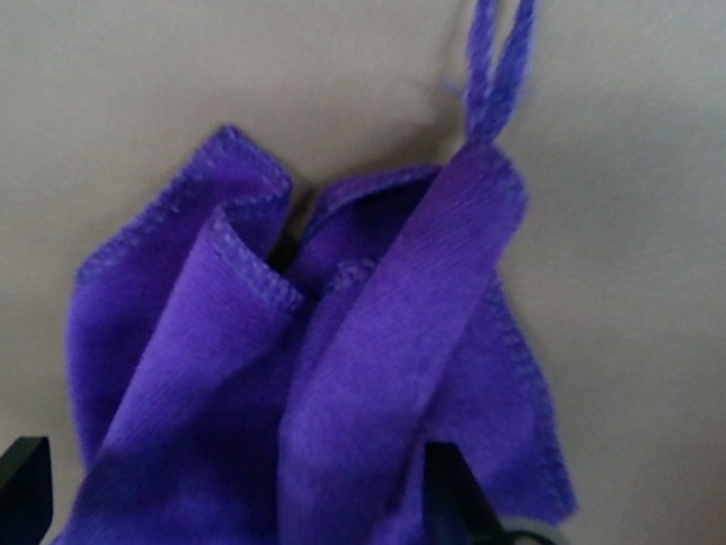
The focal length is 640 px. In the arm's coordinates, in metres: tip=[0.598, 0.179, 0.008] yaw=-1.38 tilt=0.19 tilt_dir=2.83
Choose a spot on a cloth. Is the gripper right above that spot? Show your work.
Cloth: pixel (260, 405)
Spot straight below the gripper: (243, 454)
Offset right in the image ≈ 0.006 m
Offset up in the image ≈ 0.021 m
Image right, in the arm's axes = (cos(yaw), sin(yaw)) = (cos(-1.38), sin(-1.38)) = (0.190, -0.982)
Image up, in the arm's axes = (-sin(yaw), cos(yaw)) = (0.982, 0.190)
Move = offset right × image right + offset up × image up = 0.006 × (0.190, -0.982) + 0.021 × (0.982, 0.190) = (0.022, -0.002) m
Goal = tip + move = (0.598, 0.179) + (0.022, -0.002) = (0.620, 0.177) m
Distance to move = √(0.022² + (-0.002)²) = 0.022 m
Lined up (within 0.02 m)? 0.022 ≥ 0.02, so no
